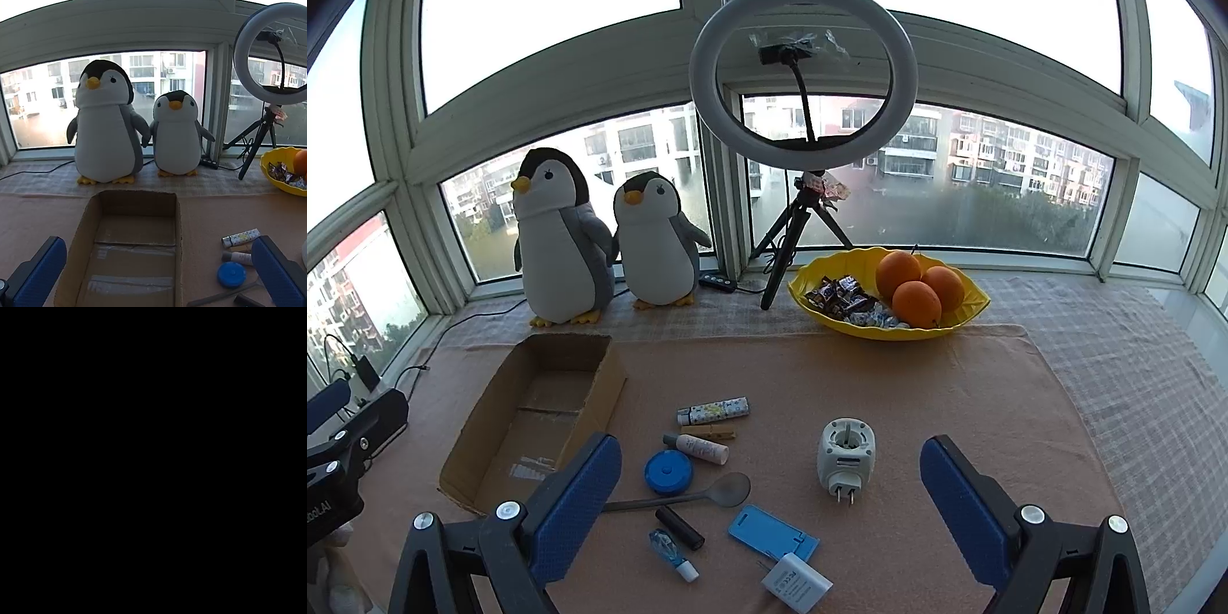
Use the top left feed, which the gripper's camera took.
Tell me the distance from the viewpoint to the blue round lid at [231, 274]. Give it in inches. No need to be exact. The blue round lid at [231, 274] sits about 12 inches away.
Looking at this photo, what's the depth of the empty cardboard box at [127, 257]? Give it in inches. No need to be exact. It's about 14 inches away.
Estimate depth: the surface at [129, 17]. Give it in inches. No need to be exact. Roughly 17 inches from the viewpoint.
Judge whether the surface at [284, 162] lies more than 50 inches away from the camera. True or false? false
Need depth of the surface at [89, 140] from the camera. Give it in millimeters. Depth: 506 millimeters.
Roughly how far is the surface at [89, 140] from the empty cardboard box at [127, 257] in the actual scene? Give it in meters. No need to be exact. Roughly 0.28 meters in a straight line.
